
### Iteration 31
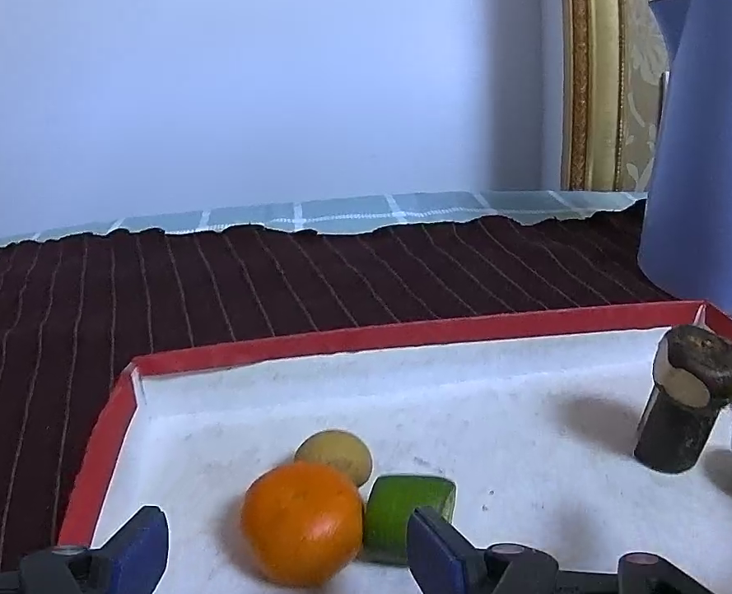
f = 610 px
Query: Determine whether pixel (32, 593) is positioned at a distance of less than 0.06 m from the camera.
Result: no
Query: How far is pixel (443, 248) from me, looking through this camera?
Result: approx. 0.474 m
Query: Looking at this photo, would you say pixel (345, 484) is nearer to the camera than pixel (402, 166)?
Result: yes

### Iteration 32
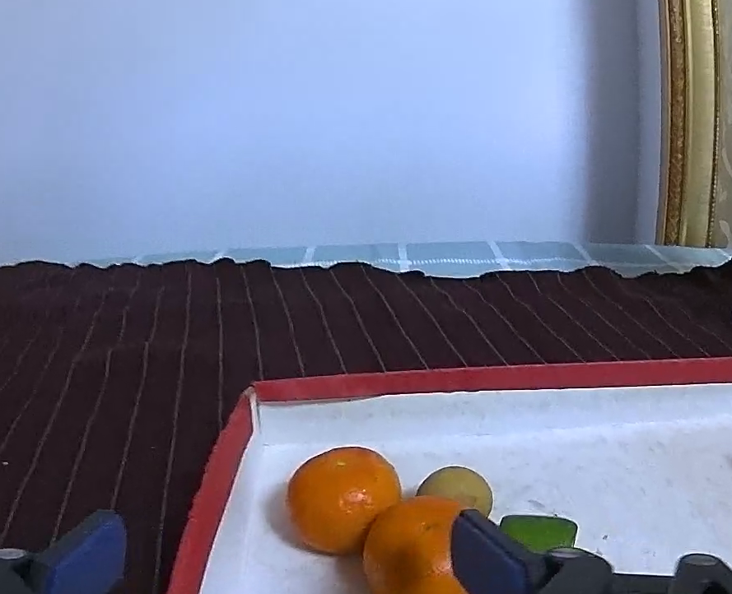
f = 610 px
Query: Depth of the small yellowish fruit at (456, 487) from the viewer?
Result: approx. 0.219 m
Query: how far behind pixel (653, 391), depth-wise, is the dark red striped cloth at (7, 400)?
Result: approx. 0.044 m
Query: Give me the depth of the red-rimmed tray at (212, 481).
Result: approx. 0.213 m

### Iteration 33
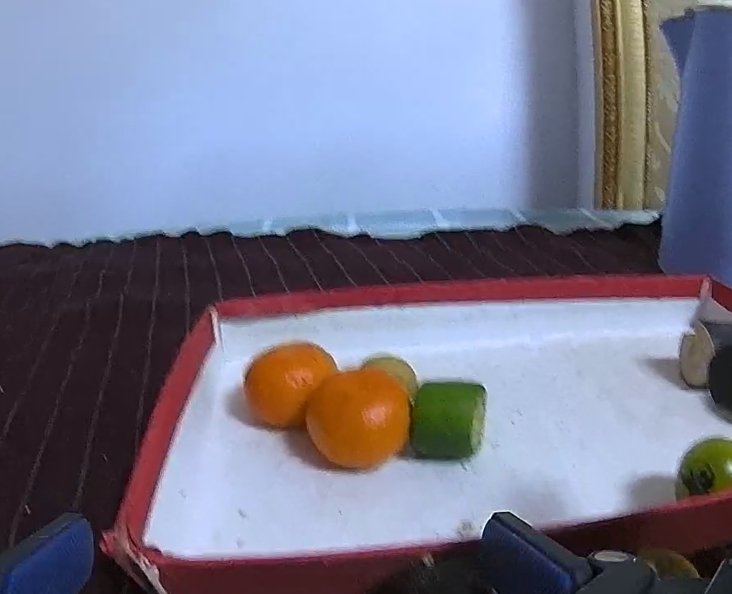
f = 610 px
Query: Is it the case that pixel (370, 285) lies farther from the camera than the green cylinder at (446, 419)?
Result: yes
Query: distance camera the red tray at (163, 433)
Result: approx. 0.223 m
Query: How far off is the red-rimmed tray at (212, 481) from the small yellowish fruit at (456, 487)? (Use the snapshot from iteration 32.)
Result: approx. 0.090 m
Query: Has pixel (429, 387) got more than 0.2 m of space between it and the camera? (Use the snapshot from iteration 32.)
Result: yes
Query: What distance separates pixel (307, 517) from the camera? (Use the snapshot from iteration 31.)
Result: approx. 0.185 m
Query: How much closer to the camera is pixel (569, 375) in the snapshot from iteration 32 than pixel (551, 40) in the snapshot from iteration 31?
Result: 0.429 m
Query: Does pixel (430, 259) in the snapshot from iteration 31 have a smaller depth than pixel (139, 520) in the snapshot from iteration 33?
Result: no
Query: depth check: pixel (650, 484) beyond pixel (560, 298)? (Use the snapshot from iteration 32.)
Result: no
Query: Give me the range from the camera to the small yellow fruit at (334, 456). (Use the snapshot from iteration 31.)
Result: approx. 0.222 m
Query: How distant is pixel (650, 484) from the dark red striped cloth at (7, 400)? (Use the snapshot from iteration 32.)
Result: approx. 0.361 m
